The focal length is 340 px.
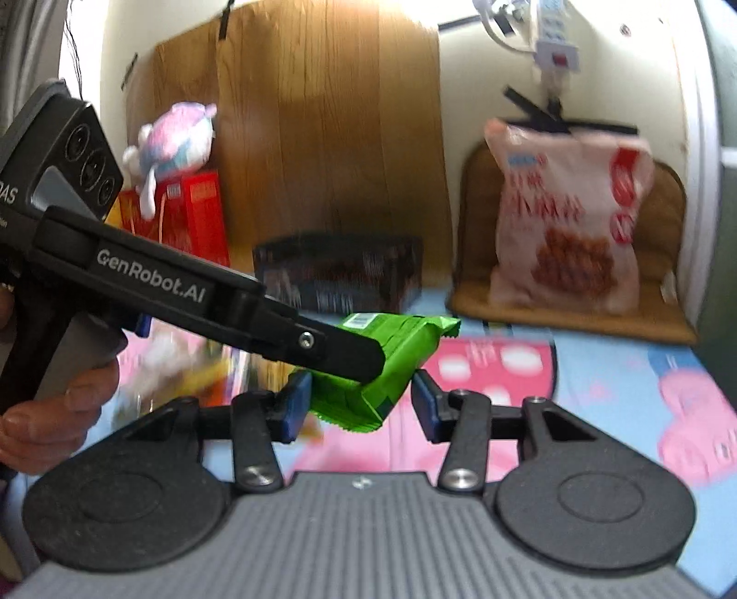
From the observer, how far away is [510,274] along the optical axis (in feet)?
1.366

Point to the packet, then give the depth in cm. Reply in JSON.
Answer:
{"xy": [392, 360], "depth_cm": 12.8}

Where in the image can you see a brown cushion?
(663, 318)

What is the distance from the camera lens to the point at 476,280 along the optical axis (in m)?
0.504

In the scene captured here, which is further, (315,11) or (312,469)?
(315,11)

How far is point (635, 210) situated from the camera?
31.7 cm

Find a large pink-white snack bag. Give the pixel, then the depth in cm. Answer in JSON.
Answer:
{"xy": [567, 231], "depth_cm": 34.8}

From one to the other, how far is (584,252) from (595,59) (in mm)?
313

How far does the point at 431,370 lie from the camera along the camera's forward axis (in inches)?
11.80

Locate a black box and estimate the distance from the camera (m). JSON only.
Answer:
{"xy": [341, 277], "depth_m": 0.399}

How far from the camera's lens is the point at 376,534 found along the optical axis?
0.138ft

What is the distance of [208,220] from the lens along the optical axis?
58.1cm

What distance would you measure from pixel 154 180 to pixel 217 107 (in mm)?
194

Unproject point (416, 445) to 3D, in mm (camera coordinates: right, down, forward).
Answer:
(38, 101, 215)

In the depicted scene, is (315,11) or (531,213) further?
(315,11)

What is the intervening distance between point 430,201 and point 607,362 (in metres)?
0.332

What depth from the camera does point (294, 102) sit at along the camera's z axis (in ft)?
1.608

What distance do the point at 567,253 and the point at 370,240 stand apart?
0.909 feet

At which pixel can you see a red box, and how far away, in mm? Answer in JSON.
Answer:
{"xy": [184, 217], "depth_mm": 527}

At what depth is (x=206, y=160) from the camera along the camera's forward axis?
562 millimetres

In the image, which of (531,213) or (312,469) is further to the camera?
(531,213)

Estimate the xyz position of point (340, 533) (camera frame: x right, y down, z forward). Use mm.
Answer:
(-3, 35, 42)
